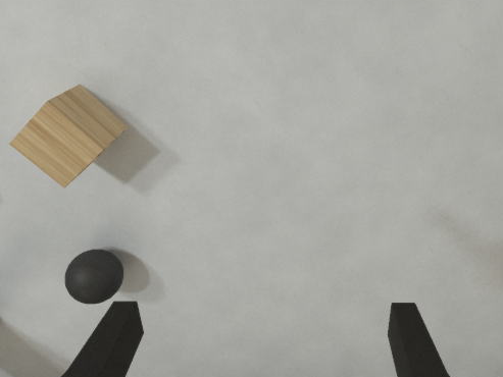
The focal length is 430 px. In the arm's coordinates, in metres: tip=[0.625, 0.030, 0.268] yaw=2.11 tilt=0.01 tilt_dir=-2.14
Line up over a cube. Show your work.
Cube: at (68, 135)
Spot straight below the gripper: (291, 77)
Gap right in the picture ~ -0.182 m
Gap up in the picture ~ -0.034 m
Picture right, in the arm's axes = (cos(yaw), sin(yaw)) = (cos(2.11), sin(2.11)) = (-0.513, 0.858)
Picture up, in the arm's axes = (-sin(yaw), cos(yaw)) = (-0.858, -0.513)
Move = gap right * picture right + gap up * picture up = -0.182 * (-0.513, 0.858) + (-0.034) * (-0.858, -0.513) = (0.123, -0.139) m
New position = tip + move = (0.625, 0.030) + (0.123, -0.139) = (0.748, -0.109) m
Distance to move = sqrt(0.123**2 + (-0.139)**2) = 0.186 m
Lined up before moving (within 0.02 m)? 0.186 >= 0.02, so no
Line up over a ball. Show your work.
Ball: at (94, 276)
Spot straight below the gripper: (291, 77)
Gap right in the picture ~ -0.197 m
Gap up in the picture ~ -0.187 m
Picture right, in the arm's axes = (cos(yaw), sin(yaw)) = (cos(2.11), sin(2.11)) = (-0.513, 0.858)
Picture up, in the arm's axes = (-sin(yaw), cos(yaw)) = (-0.858, -0.513)
Move = gap right * picture right + gap up * picture up = -0.197 * (-0.513, 0.858) + (-0.187) * (-0.858, -0.513) = (0.262, -0.073) m
New position = tip + move = (0.625, 0.030) + (0.262, -0.073) = (0.887, -0.043) m
Distance to move = sqrt(0.262**2 + (-0.073)**2) = 0.272 m
Lined up before moving (within 0.02 m)? 0.272 >= 0.02, so no
